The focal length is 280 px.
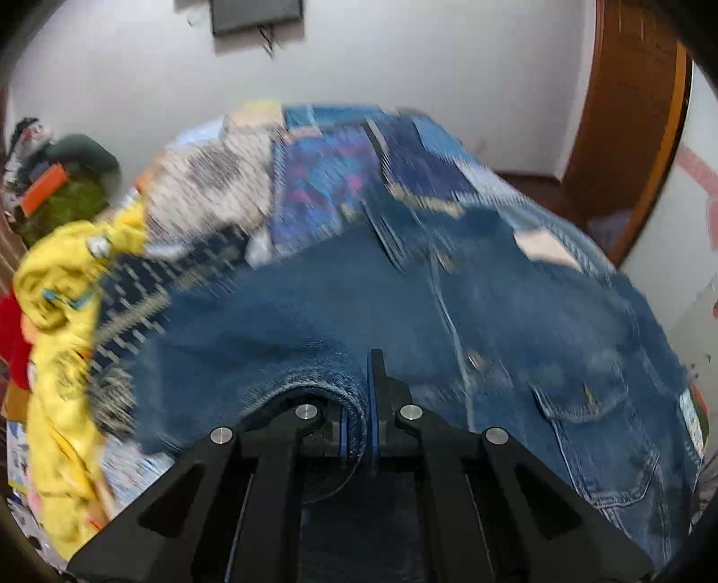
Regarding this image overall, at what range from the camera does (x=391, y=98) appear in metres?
1.165

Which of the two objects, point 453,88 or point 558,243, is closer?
point 558,243

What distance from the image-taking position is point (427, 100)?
1199 millimetres

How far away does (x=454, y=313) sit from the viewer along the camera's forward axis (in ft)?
0.714

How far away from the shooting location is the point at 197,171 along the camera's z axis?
38.5cm

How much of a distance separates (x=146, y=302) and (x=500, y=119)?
1.920 m

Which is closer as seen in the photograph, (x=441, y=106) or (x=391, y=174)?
(x=391, y=174)

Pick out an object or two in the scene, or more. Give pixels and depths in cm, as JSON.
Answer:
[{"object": "denim jacket", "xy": [515, 323], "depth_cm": 22.1}]

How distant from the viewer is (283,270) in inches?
9.90

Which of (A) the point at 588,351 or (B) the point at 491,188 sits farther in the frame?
(B) the point at 491,188

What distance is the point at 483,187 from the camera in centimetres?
49.7

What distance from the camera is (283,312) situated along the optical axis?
0.223 m

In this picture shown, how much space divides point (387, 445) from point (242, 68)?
1.417m

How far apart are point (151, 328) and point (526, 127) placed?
213.4 centimetres

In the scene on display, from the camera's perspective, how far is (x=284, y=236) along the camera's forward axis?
379 mm

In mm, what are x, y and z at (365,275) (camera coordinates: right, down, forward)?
(5, -12, 241)

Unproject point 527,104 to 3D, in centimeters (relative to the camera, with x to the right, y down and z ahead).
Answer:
(110.3, -121.6, 125.2)

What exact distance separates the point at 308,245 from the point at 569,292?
30.4cm
